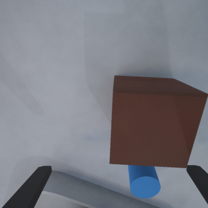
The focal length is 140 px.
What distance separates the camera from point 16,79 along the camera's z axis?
107mm

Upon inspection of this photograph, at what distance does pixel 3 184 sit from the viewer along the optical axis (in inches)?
5.79

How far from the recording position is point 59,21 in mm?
90

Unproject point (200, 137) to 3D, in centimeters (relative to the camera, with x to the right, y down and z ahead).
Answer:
(8.1, 2.8, 11.0)

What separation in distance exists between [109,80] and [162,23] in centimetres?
4.9

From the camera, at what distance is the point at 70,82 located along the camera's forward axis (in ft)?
0.340

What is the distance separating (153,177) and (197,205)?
0.306ft

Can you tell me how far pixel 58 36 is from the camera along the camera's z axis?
0.307 ft

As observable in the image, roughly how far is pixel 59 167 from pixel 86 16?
0.414 feet

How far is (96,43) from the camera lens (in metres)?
0.093

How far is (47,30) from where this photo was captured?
3.66 inches

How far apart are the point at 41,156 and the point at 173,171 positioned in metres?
0.122

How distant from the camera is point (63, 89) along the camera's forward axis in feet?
0.347

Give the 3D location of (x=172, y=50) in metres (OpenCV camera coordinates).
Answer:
(0.046, -0.036, 0.090)

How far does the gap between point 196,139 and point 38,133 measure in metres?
0.133

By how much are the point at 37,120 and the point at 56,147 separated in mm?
29

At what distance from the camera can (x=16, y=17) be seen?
9.2 cm

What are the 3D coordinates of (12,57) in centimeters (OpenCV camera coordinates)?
(-6.3, -3.2, 10.1)
